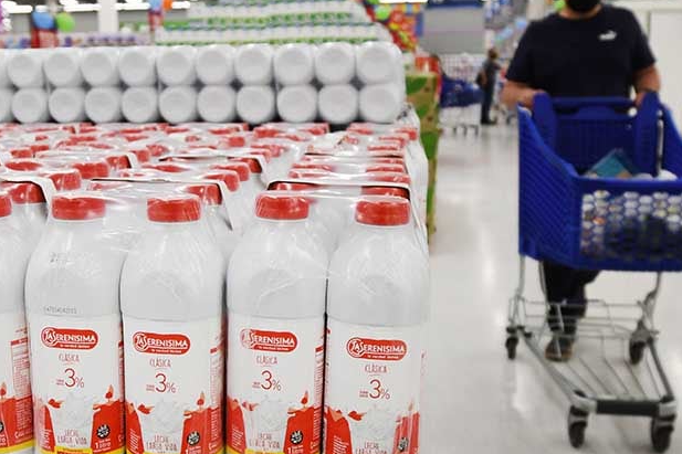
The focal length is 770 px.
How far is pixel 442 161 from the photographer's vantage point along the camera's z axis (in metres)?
12.4

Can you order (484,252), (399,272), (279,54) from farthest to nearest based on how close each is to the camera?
(484,252)
(279,54)
(399,272)

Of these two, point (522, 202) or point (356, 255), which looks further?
point (522, 202)

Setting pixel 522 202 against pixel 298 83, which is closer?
pixel 522 202

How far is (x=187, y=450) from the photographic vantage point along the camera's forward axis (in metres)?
1.25

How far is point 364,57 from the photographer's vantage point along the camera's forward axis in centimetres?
423

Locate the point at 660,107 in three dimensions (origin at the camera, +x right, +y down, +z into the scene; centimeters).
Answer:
(132, -49, 333)

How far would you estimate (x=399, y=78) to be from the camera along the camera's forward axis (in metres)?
4.35

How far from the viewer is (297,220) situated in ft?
4.22

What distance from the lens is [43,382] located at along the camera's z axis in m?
1.25

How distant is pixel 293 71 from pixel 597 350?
218 cm

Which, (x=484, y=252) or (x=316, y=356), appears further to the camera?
(x=484, y=252)

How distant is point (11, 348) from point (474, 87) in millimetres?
16636

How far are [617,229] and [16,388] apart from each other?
224cm

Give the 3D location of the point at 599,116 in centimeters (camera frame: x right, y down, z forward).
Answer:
(111, -48, 345)

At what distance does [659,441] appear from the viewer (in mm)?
2990

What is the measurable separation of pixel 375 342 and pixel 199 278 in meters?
0.30

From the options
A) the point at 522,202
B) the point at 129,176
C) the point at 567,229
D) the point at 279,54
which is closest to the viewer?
the point at 129,176

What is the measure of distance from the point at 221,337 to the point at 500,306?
3.74m

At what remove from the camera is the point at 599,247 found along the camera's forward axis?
2.90 m

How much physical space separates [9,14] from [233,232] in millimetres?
31654

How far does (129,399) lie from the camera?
125 centimetres

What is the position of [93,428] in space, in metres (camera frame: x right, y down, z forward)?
(-0.41, 0.34, 1.25)
